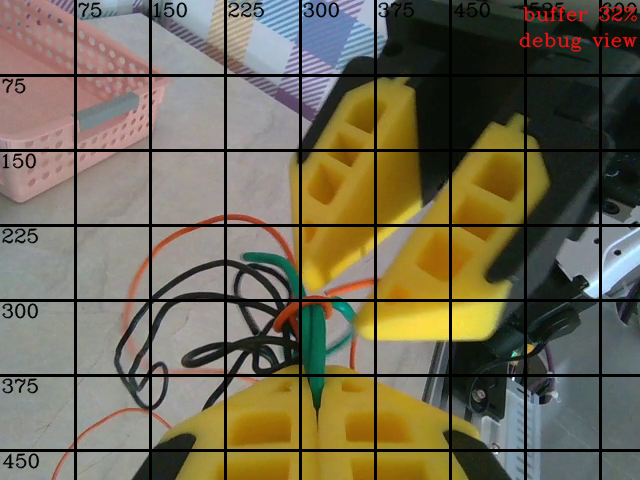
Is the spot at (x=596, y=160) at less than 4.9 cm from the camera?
No
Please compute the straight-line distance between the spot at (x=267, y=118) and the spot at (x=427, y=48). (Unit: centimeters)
The segment joining the spot at (x=267, y=118) and the spot at (x=427, y=48) has a length of 56.2 cm.
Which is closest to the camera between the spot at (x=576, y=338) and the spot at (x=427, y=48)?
Weighing the spot at (x=576, y=338) against the spot at (x=427, y=48) for camera distance, the nearer is the spot at (x=427, y=48).
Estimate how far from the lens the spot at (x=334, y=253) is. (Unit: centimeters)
From the look of it, the spot at (x=334, y=253) is 11.4 cm from the camera.
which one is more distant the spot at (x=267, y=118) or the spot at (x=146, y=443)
Between the spot at (x=267, y=118) and the spot at (x=146, y=443), the object deeper in the scene is the spot at (x=267, y=118).
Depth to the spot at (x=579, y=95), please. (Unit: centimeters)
The depth at the spot at (x=579, y=95) is 8.6 cm.
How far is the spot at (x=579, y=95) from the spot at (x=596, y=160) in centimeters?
A string stretched from the spot at (x=579, y=95) to the spot at (x=596, y=160) would measure 1.6 cm.
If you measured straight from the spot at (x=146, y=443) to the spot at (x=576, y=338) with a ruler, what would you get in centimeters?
A straight line from the spot at (x=146, y=443) to the spot at (x=576, y=338) would be 58.2 cm long.
